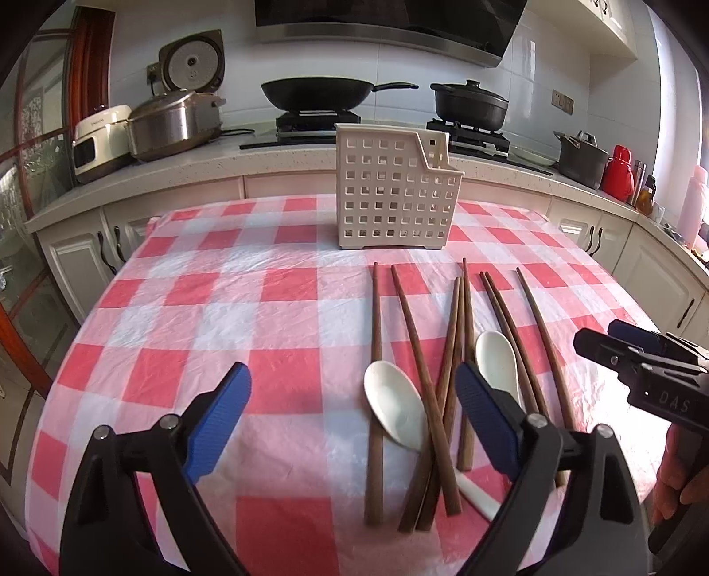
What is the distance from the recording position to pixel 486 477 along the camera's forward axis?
12.7cm

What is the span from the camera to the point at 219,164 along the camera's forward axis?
41.3 cm

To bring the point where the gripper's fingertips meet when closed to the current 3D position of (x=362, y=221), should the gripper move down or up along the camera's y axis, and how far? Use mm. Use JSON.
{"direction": "up", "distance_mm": 116}

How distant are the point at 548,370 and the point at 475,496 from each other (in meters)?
0.138

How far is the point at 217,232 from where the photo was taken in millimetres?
370

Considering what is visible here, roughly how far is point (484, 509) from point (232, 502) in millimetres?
147

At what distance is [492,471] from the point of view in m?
0.130

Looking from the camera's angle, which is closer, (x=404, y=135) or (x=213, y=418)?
(x=213, y=418)

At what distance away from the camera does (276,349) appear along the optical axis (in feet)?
0.683

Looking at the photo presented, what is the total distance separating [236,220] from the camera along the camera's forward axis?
40.3 cm

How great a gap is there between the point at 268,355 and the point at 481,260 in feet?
0.927

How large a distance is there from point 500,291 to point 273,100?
26.65 inches

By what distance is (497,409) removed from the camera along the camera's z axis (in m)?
0.076

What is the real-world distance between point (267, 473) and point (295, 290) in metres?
0.176

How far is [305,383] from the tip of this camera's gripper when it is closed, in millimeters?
72

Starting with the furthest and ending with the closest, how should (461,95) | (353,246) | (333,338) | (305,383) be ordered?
(461,95) > (353,246) > (333,338) > (305,383)

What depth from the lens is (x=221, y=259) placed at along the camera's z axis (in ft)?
1.015

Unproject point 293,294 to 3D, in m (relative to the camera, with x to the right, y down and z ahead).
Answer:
(-0.059, 0.003, 0.263)

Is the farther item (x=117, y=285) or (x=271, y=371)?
(x=117, y=285)

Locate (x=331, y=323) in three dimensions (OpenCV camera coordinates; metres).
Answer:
(-0.019, 0.028, 0.234)

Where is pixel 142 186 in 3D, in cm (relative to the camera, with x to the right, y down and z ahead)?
(-42.4, -21.2, 39.9)

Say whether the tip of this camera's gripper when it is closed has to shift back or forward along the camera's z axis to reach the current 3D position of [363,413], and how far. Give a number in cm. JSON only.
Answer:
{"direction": "forward", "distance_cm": 3.8}

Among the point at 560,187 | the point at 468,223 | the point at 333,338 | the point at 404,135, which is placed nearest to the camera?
the point at 333,338

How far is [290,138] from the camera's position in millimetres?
536

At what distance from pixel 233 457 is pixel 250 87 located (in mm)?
1100

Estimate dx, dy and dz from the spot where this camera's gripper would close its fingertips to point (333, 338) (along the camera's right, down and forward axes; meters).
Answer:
(-0.016, 0.003, 0.090)

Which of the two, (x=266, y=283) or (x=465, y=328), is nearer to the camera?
(x=465, y=328)
